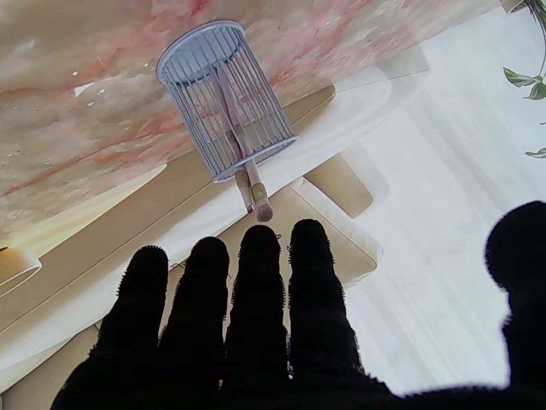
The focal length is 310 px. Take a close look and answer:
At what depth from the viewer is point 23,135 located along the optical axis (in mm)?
228

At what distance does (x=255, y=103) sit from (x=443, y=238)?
1.842ft

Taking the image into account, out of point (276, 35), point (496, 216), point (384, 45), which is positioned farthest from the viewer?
point (496, 216)

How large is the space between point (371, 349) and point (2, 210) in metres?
0.598

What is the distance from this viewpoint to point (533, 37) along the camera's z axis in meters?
0.872

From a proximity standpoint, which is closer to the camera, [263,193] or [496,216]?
[263,193]

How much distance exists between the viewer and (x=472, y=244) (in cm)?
67.3

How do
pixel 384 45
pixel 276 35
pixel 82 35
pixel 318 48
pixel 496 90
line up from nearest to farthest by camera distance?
pixel 82 35, pixel 276 35, pixel 318 48, pixel 384 45, pixel 496 90

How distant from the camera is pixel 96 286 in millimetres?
468

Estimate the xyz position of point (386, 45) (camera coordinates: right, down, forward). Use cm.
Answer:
(20.6, -29.0, 57.6)

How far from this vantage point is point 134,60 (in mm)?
217

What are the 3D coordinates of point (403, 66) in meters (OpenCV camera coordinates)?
(0.302, -0.323, 0.738)

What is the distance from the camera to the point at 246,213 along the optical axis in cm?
55.8

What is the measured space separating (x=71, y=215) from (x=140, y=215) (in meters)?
0.105

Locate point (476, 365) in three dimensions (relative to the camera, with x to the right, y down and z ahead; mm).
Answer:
(390, 308, 618)

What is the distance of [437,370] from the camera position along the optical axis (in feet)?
1.943

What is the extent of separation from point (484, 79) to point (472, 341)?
0.621m

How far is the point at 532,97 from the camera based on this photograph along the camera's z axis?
0.831 m

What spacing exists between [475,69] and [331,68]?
0.502m

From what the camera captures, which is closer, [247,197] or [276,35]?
[247,197]

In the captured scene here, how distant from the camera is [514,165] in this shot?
763mm

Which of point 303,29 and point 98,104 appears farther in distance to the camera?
point 303,29

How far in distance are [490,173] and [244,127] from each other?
713 mm
